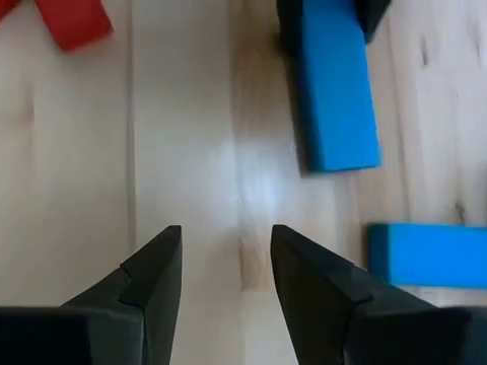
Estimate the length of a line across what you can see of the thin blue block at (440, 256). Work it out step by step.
True size ≈ 2.4 cm
Endpoints: (439, 286), (442, 225)
Size in the image = √((442 − 439)² + (286 − 225)²) = 61 px
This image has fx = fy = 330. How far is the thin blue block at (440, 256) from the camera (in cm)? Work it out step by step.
Distance from the camera = focal length × true size / size in the image = 330 × 2.4 / 61 = 13.0 cm
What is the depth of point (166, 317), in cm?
7.9
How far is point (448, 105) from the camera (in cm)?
15.2
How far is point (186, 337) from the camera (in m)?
0.136
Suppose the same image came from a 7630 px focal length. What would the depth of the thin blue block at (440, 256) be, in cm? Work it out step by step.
Distance from the camera = focal length × true size / size in the image = 7630 × 2.4 / 61 = 300.2 cm
